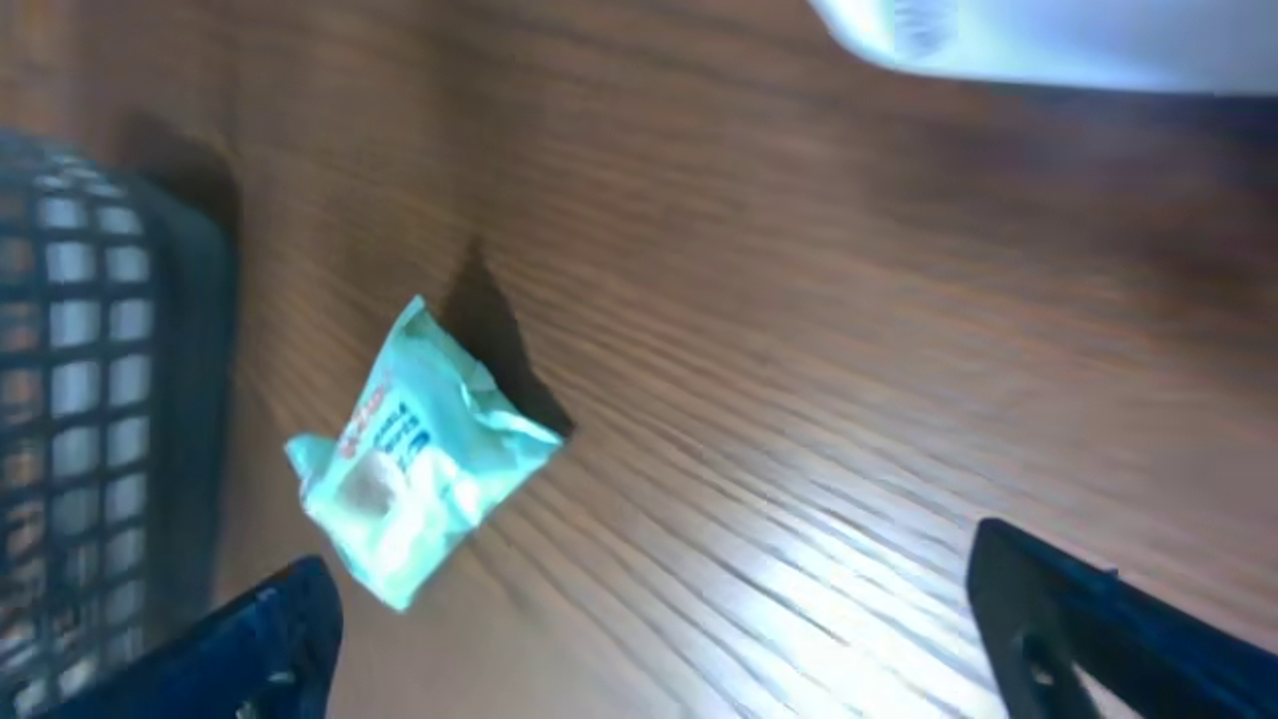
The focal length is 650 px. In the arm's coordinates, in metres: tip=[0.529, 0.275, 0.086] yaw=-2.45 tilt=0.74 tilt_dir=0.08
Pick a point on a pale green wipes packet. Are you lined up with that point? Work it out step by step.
Pale green wipes packet: pixel (436, 450)
Spot straight below the gripper: (841, 485)
Error right in the picture ≈ -0.122 m
Error up in the picture ≈ 0.000 m
Picture right, in the arm's axes = (cos(yaw), sin(yaw)) = (cos(-2.45), sin(-2.45)) = (-0.770, -0.638)
Picture up, in the arm's axes = (-sin(yaw), cos(yaw)) = (0.638, -0.770)
Move = error right × picture right + error up × picture up = -0.122 × (-0.770, -0.638) + 0.000 × (0.638, -0.770) = (0.094, 0.078) m
New position = tip + move = (0.529, 0.275) + (0.094, 0.078) = (0.623, 0.353) m
Distance to move = √(0.094² + 0.078²) = 0.122 m
Lined up (within 0.02 m)? 0.122 ≥ 0.02, so no
